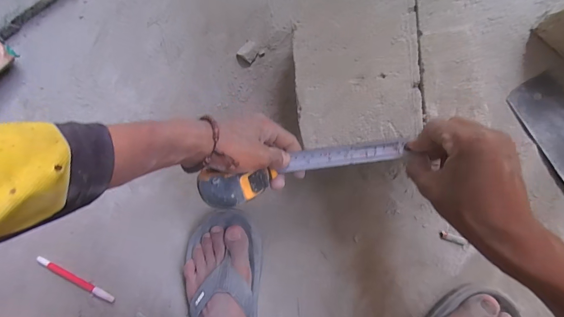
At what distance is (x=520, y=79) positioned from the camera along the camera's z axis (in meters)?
0.42

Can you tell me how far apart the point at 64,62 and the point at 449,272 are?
67.7cm

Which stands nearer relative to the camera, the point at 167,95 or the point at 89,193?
the point at 89,193

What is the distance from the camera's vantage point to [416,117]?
34.8cm

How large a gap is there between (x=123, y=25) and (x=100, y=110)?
0.470 ft

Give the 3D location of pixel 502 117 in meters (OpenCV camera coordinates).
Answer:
(0.298, -0.055, 0.424)

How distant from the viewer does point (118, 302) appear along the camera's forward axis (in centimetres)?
49.4

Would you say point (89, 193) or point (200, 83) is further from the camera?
point (200, 83)

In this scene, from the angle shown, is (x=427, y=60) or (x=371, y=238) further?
(x=371, y=238)

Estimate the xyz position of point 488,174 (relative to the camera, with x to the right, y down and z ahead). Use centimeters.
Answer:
(16.5, 1.3, 25.1)

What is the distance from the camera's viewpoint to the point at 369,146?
0.35m

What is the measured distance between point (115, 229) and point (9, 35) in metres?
0.38

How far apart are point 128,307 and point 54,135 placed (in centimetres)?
39.6

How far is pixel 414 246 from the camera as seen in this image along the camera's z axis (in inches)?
17.49

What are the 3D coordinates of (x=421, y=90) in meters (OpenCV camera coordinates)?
(0.155, -0.075, 0.347)

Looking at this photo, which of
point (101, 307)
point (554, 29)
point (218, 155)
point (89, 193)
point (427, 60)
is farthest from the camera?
point (101, 307)

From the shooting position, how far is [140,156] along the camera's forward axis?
0.24 metres

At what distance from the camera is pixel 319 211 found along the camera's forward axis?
18.00 inches

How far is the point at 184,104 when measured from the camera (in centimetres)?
48.6

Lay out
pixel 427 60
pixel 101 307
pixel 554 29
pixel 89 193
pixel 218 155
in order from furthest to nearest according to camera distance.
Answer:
1. pixel 101 307
2. pixel 554 29
3. pixel 427 60
4. pixel 218 155
5. pixel 89 193

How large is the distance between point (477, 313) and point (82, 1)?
746 millimetres

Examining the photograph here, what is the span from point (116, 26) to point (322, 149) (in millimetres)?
403

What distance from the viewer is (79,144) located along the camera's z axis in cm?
20.8
